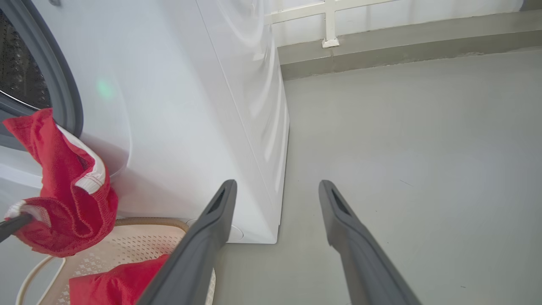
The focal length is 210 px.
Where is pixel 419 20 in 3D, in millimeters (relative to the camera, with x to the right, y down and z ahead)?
(701, -614, 944)

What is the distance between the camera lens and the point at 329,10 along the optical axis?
0.831 meters

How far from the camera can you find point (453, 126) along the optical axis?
54.8cm

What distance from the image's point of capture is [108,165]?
0.296m

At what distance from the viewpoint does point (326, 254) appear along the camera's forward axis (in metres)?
0.390

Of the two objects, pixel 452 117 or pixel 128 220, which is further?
pixel 452 117

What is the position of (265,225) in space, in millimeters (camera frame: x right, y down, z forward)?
(-7, 123, 347)

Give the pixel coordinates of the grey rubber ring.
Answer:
(64, 84)

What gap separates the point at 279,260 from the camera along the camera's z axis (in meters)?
0.402

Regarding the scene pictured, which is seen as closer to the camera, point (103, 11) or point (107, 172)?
point (103, 11)

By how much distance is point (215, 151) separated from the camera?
229mm

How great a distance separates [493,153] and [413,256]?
1.110ft

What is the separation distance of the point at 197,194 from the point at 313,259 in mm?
250

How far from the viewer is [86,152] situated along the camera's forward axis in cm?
25.3

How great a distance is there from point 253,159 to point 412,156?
43.3cm

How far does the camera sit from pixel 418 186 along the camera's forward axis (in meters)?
0.448

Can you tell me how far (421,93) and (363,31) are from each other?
19.79 inches

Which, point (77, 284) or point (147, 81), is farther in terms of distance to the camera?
point (77, 284)
